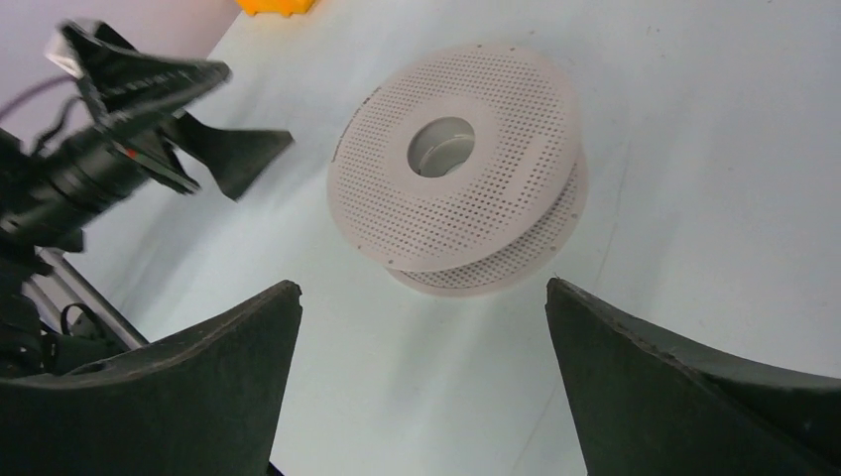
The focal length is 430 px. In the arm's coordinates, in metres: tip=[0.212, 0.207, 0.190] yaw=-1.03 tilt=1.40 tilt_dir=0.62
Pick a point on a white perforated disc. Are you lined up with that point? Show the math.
White perforated disc: pixel (486, 96)
Going straight down, the gripper lands at: (531, 377)
Offset right in the image ≈ 0.004 m
Offset up in the image ≈ 0.190 m
Image right, in the arm's axes = (cos(yaw), sin(yaw)) = (cos(-1.03), sin(-1.03)) = (0.515, -0.857)
Image up, in the arm's axes = (-sin(yaw), cos(yaw)) = (0.857, 0.515)
Move = offset right × image right + offset up × image up = 0.004 × (0.515, -0.857) + 0.190 × (0.857, 0.515) = (0.165, 0.094) m
Target = tip + move = (0.212, 0.207) + (0.165, 0.094) = (0.377, 0.301) m
Length of the move = √(0.165² + 0.094²) = 0.190 m
Lined up (within 0.02 m)? 0.190 ≥ 0.02, so no
